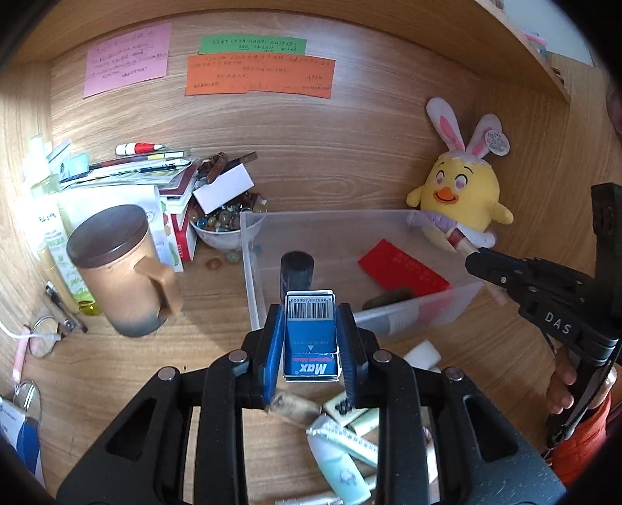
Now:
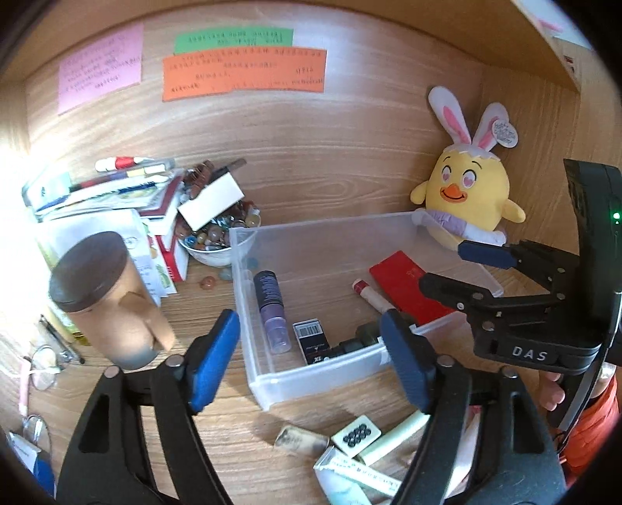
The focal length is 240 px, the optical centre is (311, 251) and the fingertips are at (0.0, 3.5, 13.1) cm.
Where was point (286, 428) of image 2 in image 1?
[280, 394]
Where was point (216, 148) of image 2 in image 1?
[231, 142]
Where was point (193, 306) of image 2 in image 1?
[199, 284]
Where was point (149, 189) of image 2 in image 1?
[170, 170]
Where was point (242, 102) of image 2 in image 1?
[257, 102]
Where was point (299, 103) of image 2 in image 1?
[308, 107]
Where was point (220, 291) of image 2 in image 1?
[225, 271]
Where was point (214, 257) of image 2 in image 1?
[223, 239]
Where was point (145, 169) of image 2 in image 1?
[164, 154]
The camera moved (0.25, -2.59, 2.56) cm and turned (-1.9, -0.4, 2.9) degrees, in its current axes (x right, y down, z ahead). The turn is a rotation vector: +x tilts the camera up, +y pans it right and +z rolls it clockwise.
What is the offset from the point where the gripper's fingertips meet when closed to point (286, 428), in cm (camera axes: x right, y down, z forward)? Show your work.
Match in image 1: (280, 394)
Lens distortion: too large to triangulate
Depth ≈ 15.1 cm
Right of the camera ≈ -2.0 cm
Down from the camera ≈ 14.0 cm
From the fingertips = (right, down, depth) - fingertips = (-2.0, 14.0, 15.1) - (0.0, 3.5, 13.1) = (-2.0, 10.5, 2.0) cm
Would closing now pinch that exact spot? no
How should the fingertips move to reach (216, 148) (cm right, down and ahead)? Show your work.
Match in image 1: (231, 142)
Lens distortion: too large to triangulate
Depth ≈ 27.6 cm
Right of the camera ≈ -12.4 cm
Down from the camera ≈ -13.4 cm
From the fingertips = (right, down, depth) - fingertips = (-12.4, -13.4, 27.6) - (0.0, 3.5, 13.1) = (-12.4, -16.9, 14.5) cm
Would closing now pinch that exact spot? no
